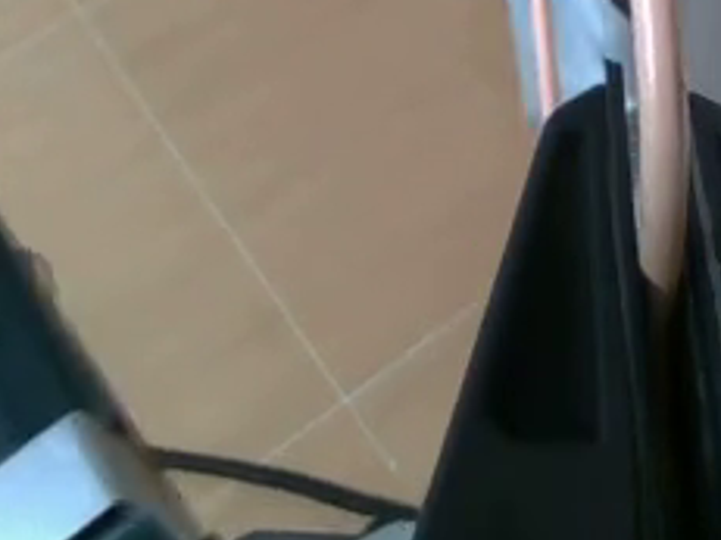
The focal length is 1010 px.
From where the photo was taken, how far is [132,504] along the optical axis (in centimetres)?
46.1

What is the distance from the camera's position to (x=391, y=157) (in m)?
1.34

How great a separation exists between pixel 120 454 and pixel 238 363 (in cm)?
81.8

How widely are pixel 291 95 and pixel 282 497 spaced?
1.802 feet

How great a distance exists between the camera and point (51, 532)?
455 millimetres

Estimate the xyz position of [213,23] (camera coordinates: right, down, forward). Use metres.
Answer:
(-0.211, -0.365, 1.533)

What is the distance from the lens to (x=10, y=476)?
472 millimetres

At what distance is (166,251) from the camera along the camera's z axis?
1.40m

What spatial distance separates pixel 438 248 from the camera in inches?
49.90

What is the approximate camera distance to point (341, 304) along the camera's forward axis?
1283 mm

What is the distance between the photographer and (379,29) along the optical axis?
1.42 metres

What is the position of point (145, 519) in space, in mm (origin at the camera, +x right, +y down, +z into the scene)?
(-86, 102, 459)

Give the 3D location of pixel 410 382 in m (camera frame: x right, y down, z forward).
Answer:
(0.062, 0.129, 1.213)

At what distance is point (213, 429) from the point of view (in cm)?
127.4
